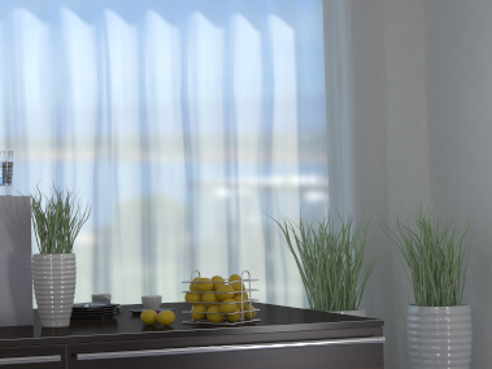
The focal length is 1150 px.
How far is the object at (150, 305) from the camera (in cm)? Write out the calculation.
Edge pixels: (132, 311), (174, 304)
True size ~ 16.2 cm
Apparent size = sqrt((174 - 132)**2 + (311 - 304)**2) = 43 px
Distance = focal length * true size / apparent size = 1150 * 16.2 / 43 = 433.3 cm
